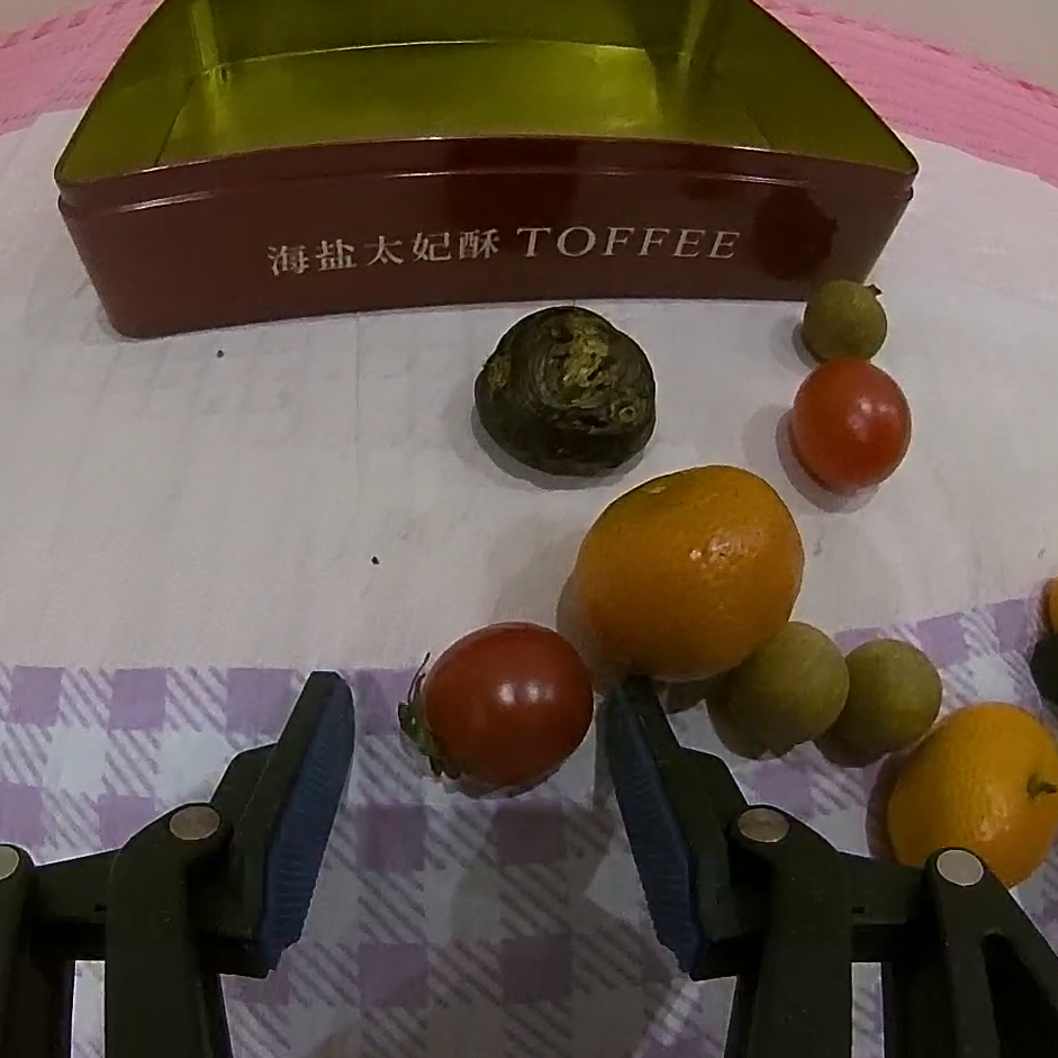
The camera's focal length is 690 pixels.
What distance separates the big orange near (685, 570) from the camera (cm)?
Approximately 10.5 cm.
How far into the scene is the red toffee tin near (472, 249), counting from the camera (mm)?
Somewhere near 162 mm.
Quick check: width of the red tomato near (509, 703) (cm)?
About 3.0 cm across.
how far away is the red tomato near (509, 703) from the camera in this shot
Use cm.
It's roughly 10.5 cm from the lens.
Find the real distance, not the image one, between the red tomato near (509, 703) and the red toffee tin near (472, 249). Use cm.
About 11.0 cm, straight-line.
